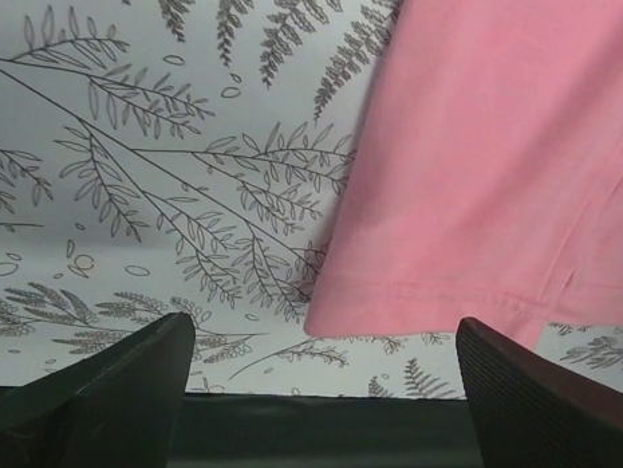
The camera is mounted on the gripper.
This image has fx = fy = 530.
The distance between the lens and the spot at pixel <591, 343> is 0.268 m.
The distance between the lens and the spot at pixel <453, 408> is 0.275 m.
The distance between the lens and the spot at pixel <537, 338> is 0.254 m.
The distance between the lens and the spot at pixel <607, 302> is 0.242 m.
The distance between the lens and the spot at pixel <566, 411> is 0.078 m.
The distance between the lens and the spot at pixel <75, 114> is 0.141 m.
